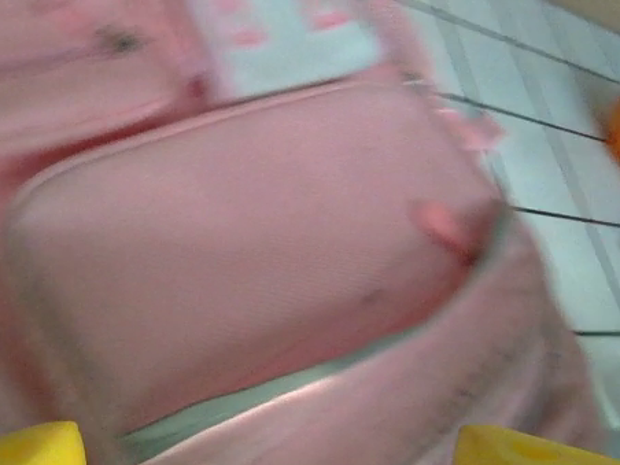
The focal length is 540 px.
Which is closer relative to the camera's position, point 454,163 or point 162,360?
point 162,360

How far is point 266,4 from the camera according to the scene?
28.1 centimetres

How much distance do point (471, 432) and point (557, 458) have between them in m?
0.014

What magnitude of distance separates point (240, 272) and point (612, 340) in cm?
34.5

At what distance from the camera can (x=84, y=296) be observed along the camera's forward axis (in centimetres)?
16.9

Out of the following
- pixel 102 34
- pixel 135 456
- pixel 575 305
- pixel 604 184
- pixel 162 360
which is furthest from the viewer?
pixel 604 184

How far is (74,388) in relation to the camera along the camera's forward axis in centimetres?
15.4

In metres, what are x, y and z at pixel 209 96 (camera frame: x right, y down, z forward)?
(-0.045, -0.060, 0.238)

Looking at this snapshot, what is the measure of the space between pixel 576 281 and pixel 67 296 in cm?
39.1

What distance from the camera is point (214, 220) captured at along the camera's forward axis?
20.7 centimetres

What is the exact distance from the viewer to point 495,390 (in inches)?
8.70

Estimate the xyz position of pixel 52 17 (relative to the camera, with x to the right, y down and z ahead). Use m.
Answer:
(-0.104, -0.088, 0.213)

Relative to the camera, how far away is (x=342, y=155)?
254 millimetres

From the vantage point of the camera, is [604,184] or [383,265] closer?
[383,265]

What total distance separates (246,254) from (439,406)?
92 millimetres

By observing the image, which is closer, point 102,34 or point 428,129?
point 102,34

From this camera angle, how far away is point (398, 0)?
48.4cm

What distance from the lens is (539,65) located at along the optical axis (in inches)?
22.74

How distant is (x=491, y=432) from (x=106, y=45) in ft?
0.677

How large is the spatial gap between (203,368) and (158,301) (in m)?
0.028

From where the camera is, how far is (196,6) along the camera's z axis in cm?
25.6

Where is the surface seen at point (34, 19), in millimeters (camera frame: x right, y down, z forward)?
(-109, -85, 209)

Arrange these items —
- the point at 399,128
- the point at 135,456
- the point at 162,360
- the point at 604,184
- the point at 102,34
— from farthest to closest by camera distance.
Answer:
the point at 604,184, the point at 399,128, the point at 102,34, the point at 162,360, the point at 135,456
